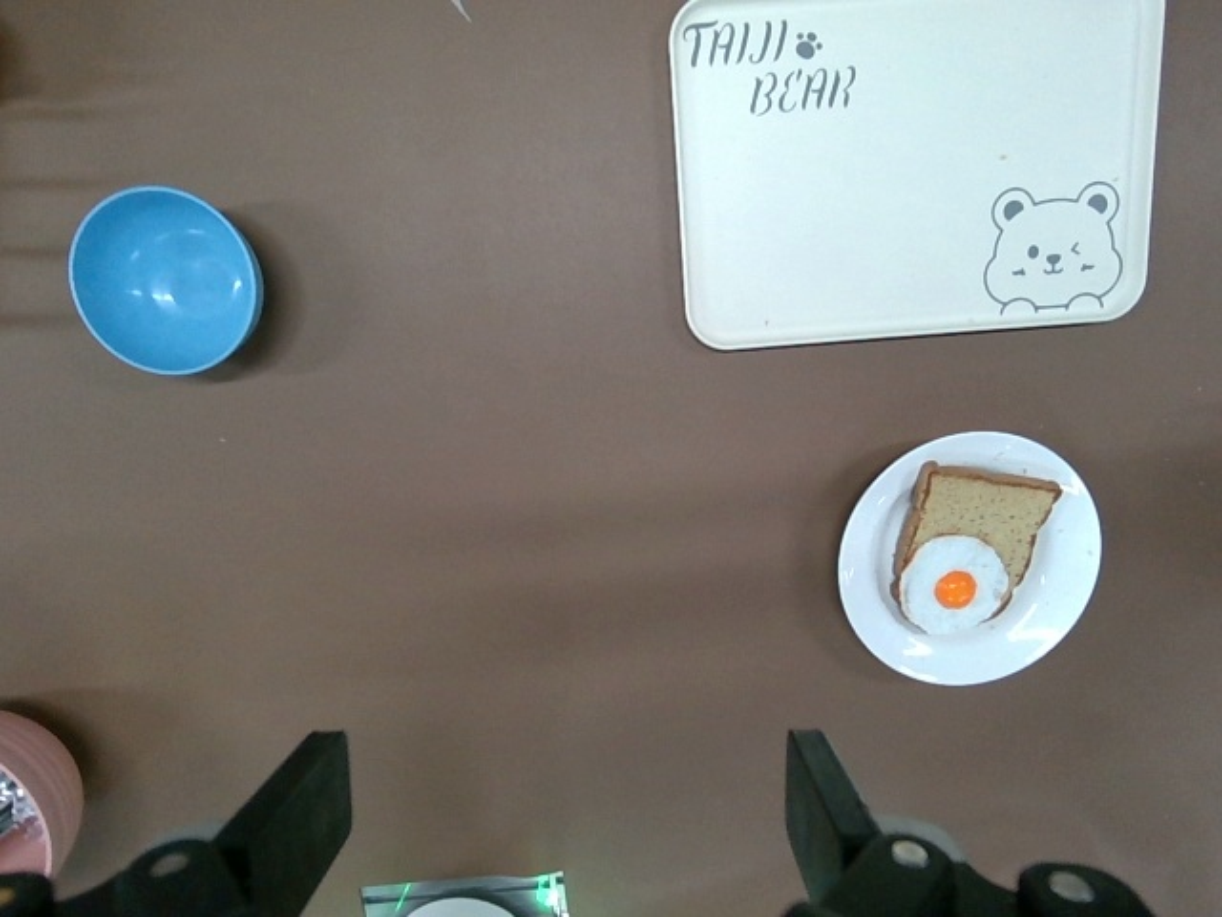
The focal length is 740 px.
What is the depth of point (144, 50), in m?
0.555
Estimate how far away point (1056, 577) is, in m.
0.623
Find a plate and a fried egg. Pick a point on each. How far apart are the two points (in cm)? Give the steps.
Plate: at (1051, 600), depth ≈ 62.6 cm
Fried egg: at (957, 581), depth ≈ 61.5 cm
Gap in the image plane ≈ 8.8 cm
Depth gap = 62.6 − 61.5 = 1.1 cm
Straight-line distance = √(gap in the image plane² + depth gap²) = √(8.8² + 1.1²) = 8.9 cm
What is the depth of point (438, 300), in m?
0.595
